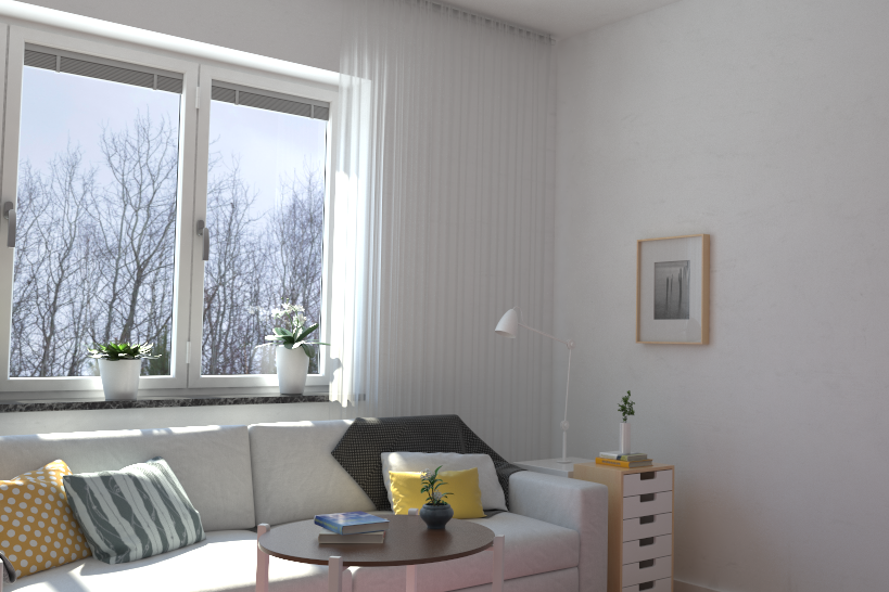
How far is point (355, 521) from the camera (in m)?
2.53
